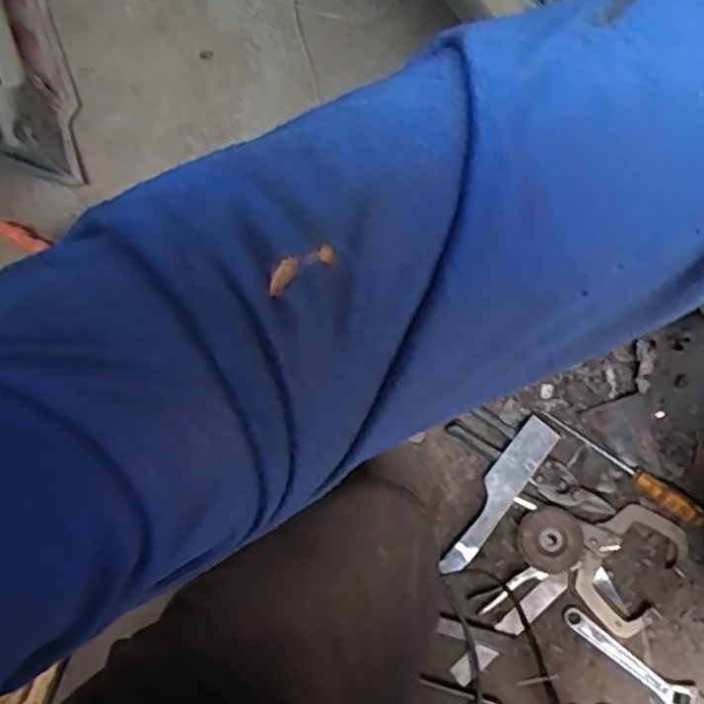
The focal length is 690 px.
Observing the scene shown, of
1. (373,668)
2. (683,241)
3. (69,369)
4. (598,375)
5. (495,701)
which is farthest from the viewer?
(598,375)

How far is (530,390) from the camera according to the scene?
0.964 m

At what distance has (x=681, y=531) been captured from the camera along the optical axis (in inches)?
35.06

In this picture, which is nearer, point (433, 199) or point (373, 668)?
point (433, 199)

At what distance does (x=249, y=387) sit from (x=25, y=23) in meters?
1.280

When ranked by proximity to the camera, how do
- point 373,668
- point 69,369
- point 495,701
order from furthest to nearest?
point 495,701 > point 373,668 > point 69,369

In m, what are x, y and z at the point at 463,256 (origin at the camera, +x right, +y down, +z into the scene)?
(0.030, -0.025, 0.180)

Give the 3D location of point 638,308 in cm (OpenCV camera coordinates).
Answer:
(9.4, -1.4, 22.4)

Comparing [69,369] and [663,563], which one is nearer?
[69,369]

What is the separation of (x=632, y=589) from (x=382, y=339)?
83.9cm

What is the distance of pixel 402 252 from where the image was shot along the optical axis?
179mm

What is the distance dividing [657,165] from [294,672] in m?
0.505

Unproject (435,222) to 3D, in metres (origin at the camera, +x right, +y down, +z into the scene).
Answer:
(0.022, -0.034, 0.180)

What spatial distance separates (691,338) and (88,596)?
942mm

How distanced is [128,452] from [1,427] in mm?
30

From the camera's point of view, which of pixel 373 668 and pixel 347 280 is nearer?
pixel 347 280

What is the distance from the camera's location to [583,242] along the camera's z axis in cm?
18.7

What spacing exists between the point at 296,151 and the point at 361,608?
1.658ft

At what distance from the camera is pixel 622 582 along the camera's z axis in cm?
88.6

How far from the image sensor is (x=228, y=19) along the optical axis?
1.274m

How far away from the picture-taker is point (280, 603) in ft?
1.911

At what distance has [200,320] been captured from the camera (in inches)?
6.79

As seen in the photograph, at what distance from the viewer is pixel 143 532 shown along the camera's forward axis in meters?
0.176
